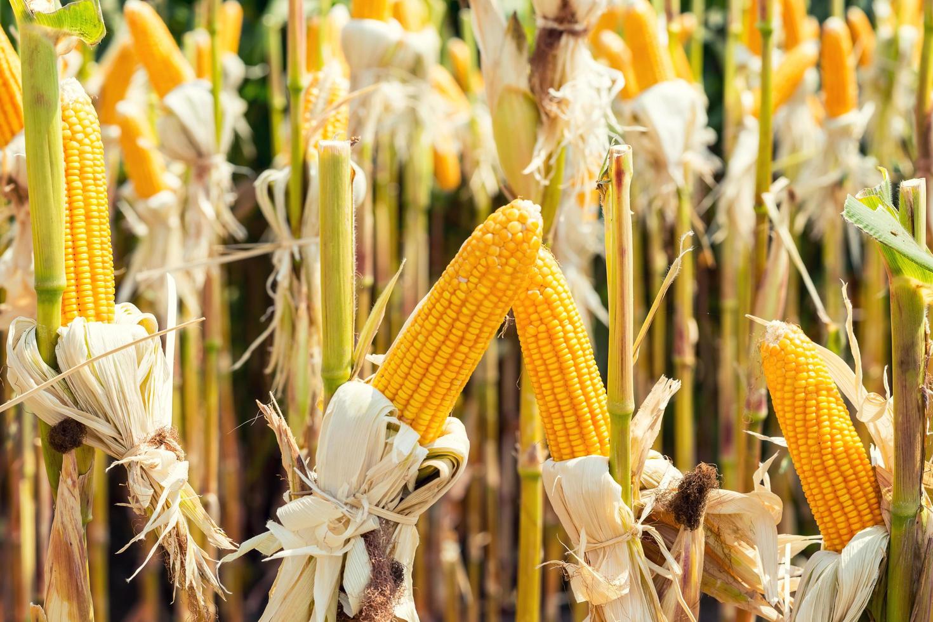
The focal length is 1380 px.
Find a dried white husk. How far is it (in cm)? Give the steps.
Position in the image: (124, 426)
Edge pixels: (65, 328), (219, 591)
Apparent size = sqrt((219 - 65)**2 + (591 - 328)**2) = 305 px
Actual size ~ 21.9 cm
Distance from the camera = focal length * actual size / apparent size = 1380 * 21.9 / 305 = 99.1 cm
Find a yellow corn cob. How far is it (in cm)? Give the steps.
Position in the image: (86, 211)
Edge pixels: (77, 80), (91, 319)
Apparent size = sqrt((91 - 77)**2 + (319 - 80)**2) = 239 px
Actual size ~ 17.4 cm
Distance from the camera = focal length * actual size / apparent size = 1380 * 17.4 / 239 = 100.5 cm
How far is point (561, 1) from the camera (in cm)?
117.3
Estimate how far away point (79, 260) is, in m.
0.991
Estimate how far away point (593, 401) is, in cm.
96.1
